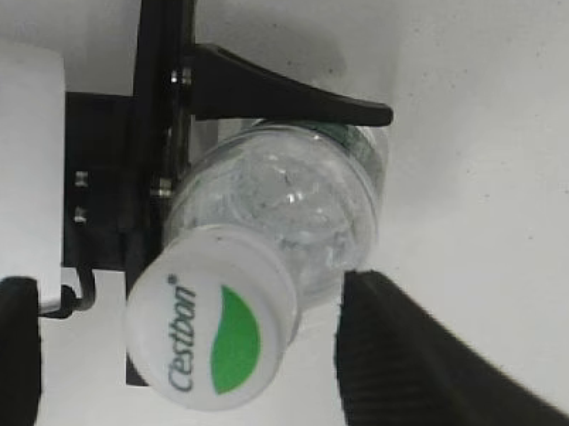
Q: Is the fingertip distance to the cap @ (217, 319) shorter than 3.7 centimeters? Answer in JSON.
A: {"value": true}
